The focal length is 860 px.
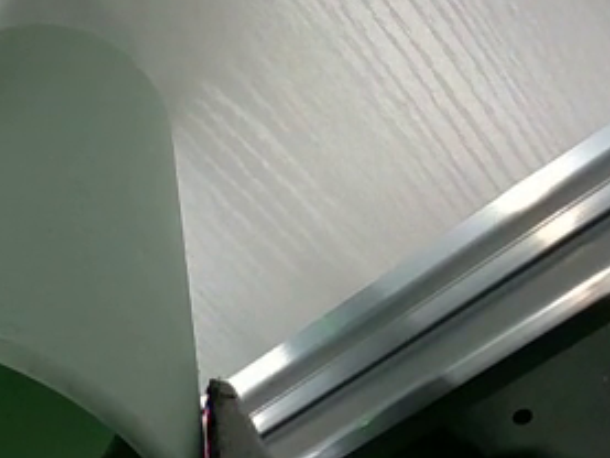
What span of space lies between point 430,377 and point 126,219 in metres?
0.172

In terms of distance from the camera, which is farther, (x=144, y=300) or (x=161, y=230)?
(x=161, y=230)

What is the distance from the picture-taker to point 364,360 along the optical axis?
0.295 meters

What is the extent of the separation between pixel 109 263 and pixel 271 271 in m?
0.144

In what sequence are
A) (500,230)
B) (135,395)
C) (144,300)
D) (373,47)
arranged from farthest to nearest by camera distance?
(500,230) > (373,47) > (144,300) > (135,395)

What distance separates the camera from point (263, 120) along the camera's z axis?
0.797 ft

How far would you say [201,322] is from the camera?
0.884ft

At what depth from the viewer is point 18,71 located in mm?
175

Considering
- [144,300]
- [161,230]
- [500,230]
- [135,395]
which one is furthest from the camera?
[500,230]

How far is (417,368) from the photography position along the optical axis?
28.9 cm

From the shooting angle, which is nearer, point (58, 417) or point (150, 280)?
point (150, 280)

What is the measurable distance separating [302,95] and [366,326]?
8.6 centimetres

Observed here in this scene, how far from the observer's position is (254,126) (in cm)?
24.3

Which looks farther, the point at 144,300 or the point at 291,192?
the point at 291,192

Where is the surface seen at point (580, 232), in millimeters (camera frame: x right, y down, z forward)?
(85, 1, 281)

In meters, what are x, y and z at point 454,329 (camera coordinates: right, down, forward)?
(0.048, 0.033, 0.288)

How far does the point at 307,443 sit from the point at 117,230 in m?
0.182

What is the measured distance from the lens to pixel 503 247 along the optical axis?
278mm

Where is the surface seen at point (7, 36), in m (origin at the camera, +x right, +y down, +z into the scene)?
(-0.074, -0.048, 0.208)

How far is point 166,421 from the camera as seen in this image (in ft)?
0.333

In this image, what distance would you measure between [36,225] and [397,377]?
195mm

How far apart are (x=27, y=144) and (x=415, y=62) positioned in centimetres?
13.0

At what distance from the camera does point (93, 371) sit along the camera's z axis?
95 mm
